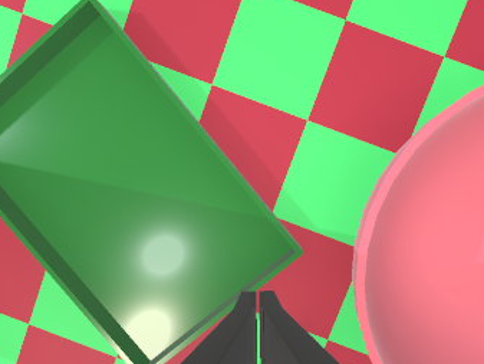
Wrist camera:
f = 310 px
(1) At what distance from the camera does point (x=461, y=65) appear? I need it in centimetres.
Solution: Roughly 15 centimetres
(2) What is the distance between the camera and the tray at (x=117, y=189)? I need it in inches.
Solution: Roughly 6 inches
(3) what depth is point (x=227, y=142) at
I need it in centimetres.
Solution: Roughly 15 centimetres
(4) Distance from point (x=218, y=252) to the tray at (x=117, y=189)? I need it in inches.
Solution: Roughly 2 inches
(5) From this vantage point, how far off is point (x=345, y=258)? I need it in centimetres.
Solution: Roughly 15 centimetres
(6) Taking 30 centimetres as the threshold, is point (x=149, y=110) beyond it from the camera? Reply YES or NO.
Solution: NO
